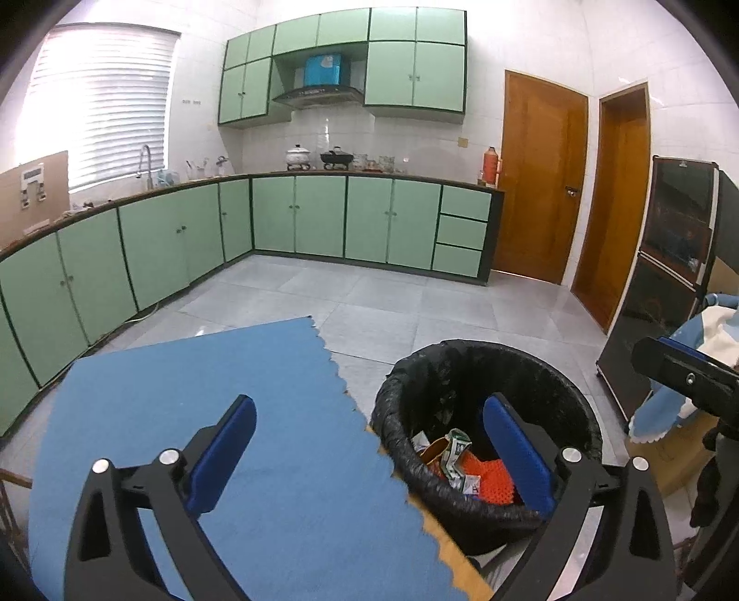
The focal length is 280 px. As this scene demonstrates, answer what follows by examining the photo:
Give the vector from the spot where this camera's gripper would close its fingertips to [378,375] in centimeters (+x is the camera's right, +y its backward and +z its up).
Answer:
(3.8, -103.6, -21.2)

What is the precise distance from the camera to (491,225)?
6.020 ft

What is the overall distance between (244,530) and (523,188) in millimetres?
2704

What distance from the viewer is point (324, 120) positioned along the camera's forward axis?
2.168m

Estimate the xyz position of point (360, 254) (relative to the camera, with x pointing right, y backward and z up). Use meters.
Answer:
(-0.068, -2.207, 0.487)

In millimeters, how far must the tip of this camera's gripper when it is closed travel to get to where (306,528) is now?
197

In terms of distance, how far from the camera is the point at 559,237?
213.3cm

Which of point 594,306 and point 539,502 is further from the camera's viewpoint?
point 594,306

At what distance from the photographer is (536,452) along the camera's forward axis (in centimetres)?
7.1

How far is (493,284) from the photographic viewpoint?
2.141 metres

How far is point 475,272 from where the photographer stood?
2.031 metres

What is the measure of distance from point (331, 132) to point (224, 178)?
1071 millimetres

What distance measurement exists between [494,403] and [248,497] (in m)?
0.267

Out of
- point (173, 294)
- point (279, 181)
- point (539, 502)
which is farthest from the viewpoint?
point (279, 181)

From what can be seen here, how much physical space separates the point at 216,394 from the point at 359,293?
1501 millimetres

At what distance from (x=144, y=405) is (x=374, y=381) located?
35.65 inches

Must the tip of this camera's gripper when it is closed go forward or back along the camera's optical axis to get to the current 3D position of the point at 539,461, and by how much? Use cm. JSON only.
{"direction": "back", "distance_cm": 6.3}

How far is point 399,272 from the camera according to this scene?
7.202ft

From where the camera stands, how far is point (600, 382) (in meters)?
1.095

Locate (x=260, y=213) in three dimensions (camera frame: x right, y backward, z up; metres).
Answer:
(-0.952, -2.242, 0.895)

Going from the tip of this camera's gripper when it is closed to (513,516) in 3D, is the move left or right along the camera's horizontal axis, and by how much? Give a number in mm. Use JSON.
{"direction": "right", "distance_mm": 147}

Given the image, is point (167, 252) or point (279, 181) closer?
point (167, 252)

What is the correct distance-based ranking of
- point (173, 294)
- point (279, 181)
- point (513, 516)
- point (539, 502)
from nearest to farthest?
1. point (539, 502)
2. point (513, 516)
3. point (173, 294)
4. point (279, 181)

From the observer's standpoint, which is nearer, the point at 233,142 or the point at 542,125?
the point at 542,125

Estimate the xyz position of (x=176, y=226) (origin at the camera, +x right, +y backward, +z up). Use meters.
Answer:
(-1.259, -1.470, 0.579)

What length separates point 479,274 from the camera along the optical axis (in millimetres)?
2031

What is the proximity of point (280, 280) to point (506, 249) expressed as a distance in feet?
6.436
